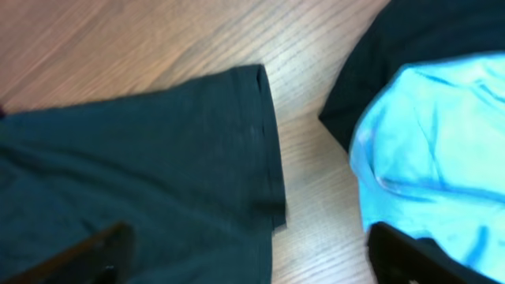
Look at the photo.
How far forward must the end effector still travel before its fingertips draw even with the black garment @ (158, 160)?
0.213 m

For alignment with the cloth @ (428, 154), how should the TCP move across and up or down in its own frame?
right: 0.173 m / down: 0.043 m

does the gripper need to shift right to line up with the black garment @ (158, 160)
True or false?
false

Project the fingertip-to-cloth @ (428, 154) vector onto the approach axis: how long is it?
0.149 m

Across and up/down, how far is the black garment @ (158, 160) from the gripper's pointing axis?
left: 0.117 m / down: 0.086 m

